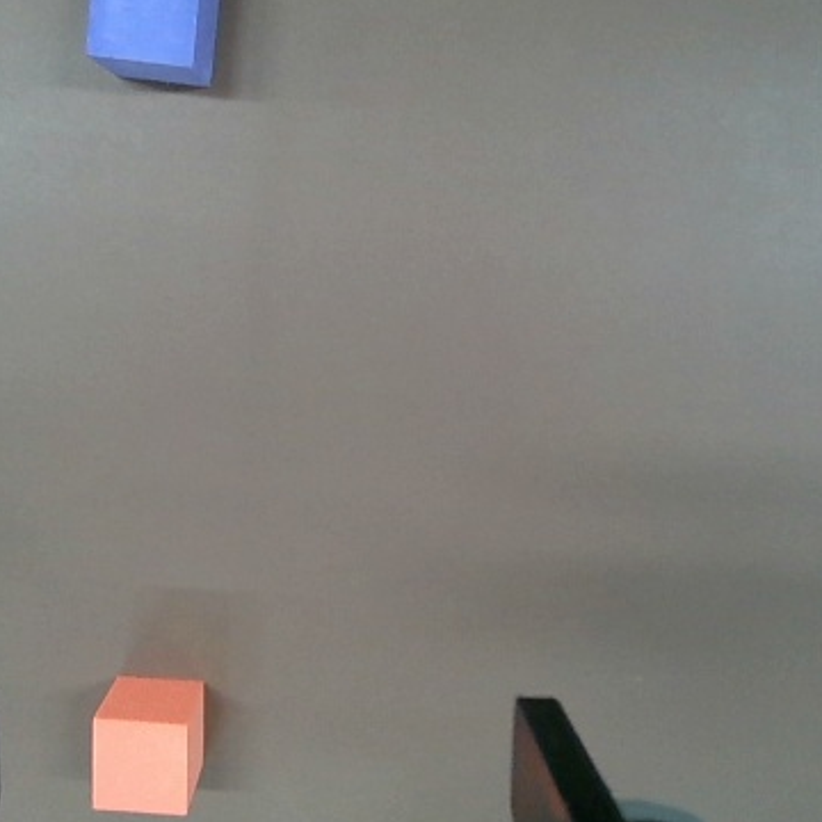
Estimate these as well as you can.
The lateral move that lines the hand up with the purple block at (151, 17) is 0.079 m to the left.
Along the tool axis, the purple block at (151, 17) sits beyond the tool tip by 0.348 m.
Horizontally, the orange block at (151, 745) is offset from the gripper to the left.
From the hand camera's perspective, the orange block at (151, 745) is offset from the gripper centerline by 0.205 m down.
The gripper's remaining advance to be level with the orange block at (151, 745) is 0.365 m.
